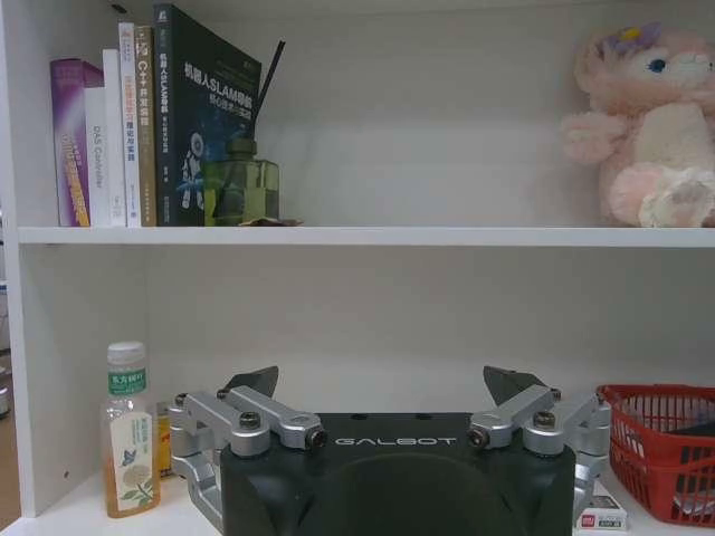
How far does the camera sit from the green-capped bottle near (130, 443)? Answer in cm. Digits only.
52
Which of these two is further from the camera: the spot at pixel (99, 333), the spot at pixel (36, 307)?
spot at pixel (99, 333)
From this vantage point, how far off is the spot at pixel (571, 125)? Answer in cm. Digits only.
54
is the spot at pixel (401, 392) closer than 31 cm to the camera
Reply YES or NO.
NO.
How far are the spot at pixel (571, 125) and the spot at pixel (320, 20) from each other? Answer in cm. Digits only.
40
